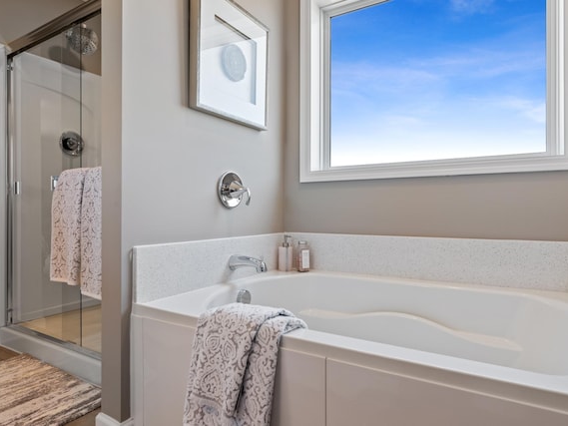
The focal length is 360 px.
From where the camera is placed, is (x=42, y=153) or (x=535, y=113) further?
(x=42, y=153)

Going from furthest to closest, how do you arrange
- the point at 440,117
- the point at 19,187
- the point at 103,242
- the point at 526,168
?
the point at 19,187, the point at 440,117, the point at 526,168, the point at 103,242

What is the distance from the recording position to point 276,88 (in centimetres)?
211

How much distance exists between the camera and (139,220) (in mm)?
1314

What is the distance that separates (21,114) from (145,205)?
5.74ft

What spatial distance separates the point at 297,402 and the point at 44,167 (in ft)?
7.85

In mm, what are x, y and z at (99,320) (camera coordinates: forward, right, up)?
(1836, -958, -558)

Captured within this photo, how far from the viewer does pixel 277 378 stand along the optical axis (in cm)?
94

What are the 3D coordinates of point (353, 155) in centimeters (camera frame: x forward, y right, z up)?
(214, 41, 35)

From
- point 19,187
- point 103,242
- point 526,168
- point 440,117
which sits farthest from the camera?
point 19,187

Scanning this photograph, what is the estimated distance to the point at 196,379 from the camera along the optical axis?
3.30ft

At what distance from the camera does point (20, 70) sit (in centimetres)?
236

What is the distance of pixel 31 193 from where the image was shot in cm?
240

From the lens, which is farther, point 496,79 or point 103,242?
point 496,79

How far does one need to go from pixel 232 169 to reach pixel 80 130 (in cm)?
122

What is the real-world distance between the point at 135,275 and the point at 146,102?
0.65 metres

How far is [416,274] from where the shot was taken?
178cm

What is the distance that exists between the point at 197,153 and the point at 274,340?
95 centimetres

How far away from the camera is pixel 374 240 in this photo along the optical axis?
6.21ft

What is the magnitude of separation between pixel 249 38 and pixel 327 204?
3.22ft

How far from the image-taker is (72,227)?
1.73m

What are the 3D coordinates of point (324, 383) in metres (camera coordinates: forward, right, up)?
(0.88, 0.10, -0.42)

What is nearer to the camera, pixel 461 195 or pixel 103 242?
pixel 103 242
